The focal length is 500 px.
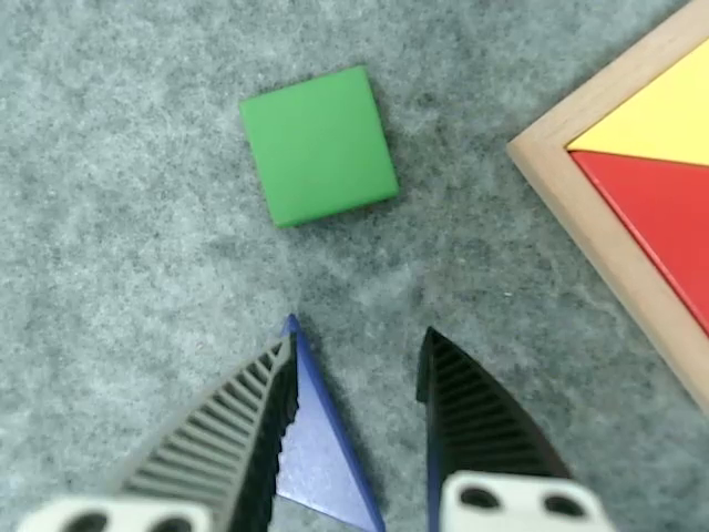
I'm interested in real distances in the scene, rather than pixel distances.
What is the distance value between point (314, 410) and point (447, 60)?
0.112 metres

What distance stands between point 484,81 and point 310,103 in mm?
54

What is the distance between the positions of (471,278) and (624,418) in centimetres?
6.1

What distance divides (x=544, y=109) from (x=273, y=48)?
8.4 cm

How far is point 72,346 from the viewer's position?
6.44 inches

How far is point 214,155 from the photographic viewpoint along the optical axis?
0.522 ft

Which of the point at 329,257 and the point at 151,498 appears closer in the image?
the point at 151,498

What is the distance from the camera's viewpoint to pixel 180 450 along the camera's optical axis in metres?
0.087

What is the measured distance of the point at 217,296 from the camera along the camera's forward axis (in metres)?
0.159

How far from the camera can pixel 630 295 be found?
0.444 ft

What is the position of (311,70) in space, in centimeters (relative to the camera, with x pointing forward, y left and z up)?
(15.7, 1.0, 6.0)

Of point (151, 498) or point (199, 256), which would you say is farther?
point (199, 256)

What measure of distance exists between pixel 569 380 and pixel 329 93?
4.25 inches

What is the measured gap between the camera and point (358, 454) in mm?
162

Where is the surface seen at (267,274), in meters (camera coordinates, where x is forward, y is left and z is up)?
(0.158, 0.024, -0.004)

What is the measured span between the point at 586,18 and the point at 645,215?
0.061m

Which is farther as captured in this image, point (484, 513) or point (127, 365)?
point (127, 365)

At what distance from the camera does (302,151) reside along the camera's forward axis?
0.445 feet

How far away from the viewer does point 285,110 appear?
0.134 meters

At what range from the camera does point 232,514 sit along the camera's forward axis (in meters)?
0.075

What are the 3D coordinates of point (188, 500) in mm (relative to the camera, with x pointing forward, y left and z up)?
(77, 23, -36)
